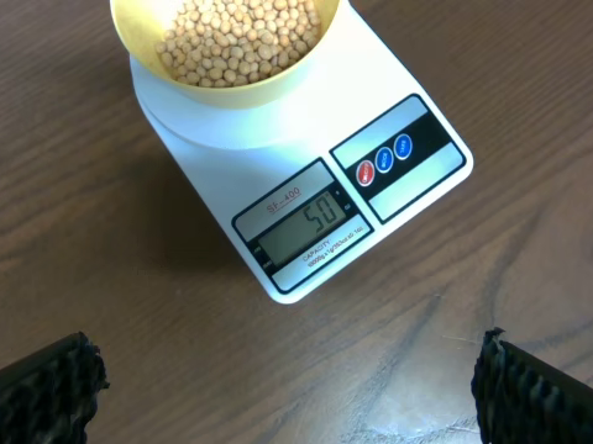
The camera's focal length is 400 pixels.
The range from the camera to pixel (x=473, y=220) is 255 mm.
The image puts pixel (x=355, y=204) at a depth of 243 mm.
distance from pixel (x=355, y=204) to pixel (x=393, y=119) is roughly 59 mm
